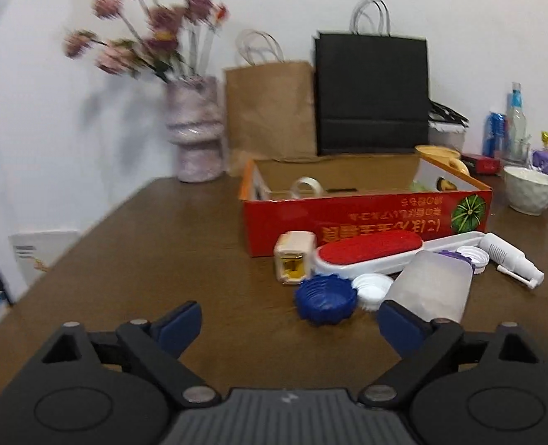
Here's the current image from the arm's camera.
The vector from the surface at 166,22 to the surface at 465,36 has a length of 29.8 inches.
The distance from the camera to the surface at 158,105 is 29.3 inches.
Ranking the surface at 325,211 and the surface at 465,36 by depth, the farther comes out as the surface at 465,36.
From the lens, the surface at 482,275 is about 11.4 inches away.
